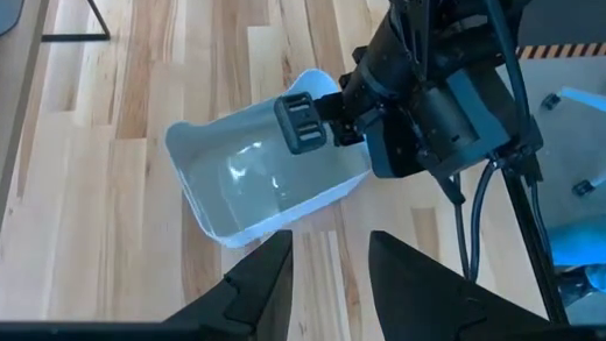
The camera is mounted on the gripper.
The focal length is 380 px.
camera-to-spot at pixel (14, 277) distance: 39.5 centimetres
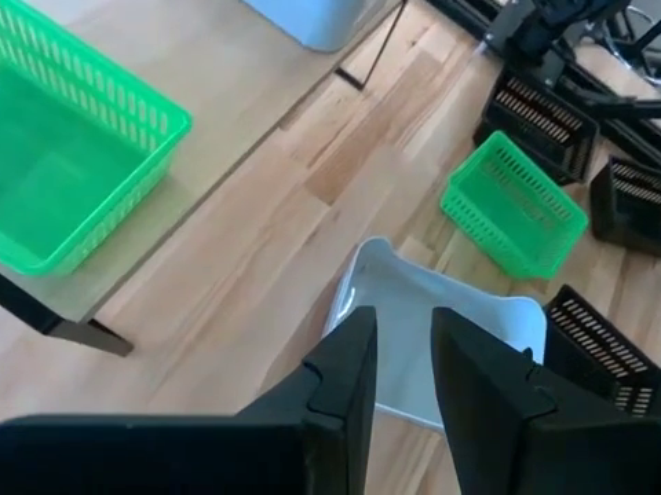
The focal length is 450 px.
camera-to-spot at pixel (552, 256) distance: 49.4 centimetres
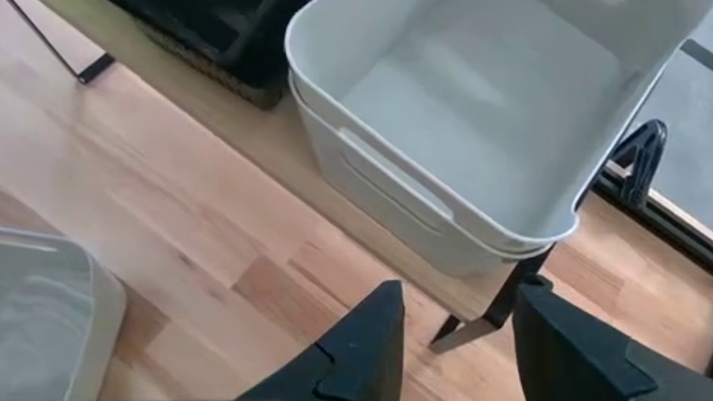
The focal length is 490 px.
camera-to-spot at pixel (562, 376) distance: 7.5 centimetres
